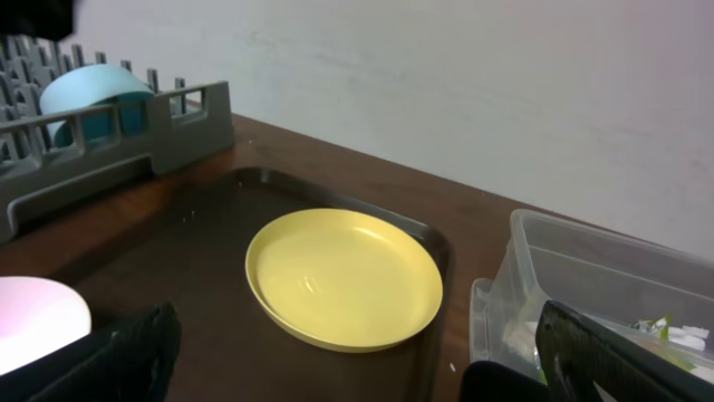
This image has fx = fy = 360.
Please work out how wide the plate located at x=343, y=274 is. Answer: 18.0cm
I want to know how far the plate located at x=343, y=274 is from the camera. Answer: 35.6cm
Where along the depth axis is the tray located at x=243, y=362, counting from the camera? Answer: 26.0cm
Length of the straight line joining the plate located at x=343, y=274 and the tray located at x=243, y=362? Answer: 12.6cm
